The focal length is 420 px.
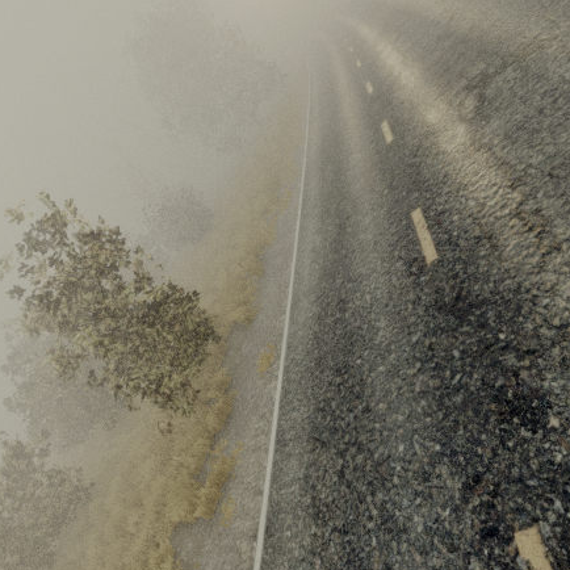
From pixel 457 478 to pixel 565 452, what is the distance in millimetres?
909

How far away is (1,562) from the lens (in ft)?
39.7

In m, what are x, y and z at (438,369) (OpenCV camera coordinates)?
(1.64, 0.92, 4.89)

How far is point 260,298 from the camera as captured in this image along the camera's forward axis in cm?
1237

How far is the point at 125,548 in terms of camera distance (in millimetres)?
9940

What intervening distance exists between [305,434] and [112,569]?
6.58 metres

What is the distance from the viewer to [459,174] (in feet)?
22.4

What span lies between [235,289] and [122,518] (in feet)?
23.1

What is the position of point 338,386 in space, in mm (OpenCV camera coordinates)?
(731, 1459, 6283)

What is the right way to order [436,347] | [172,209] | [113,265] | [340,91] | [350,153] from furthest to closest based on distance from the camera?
[172,209] > [340,91] > [350,153] > [113,265] > [436,347]

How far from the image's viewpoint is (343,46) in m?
25.8

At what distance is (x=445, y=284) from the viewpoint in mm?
5585

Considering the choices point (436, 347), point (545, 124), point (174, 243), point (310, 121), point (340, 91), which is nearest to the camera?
point (436, 347)

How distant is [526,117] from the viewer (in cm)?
631

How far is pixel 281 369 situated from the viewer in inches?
326

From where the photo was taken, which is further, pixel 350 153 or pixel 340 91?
pixel 340 91

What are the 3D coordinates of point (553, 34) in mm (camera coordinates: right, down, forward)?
(4178, -3969, 7067)

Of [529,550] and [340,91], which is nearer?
[529,550]

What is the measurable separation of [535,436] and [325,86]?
914 inches

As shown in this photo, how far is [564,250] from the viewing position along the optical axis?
4485mm

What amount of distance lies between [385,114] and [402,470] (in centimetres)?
959

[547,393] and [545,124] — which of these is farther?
[545,124]
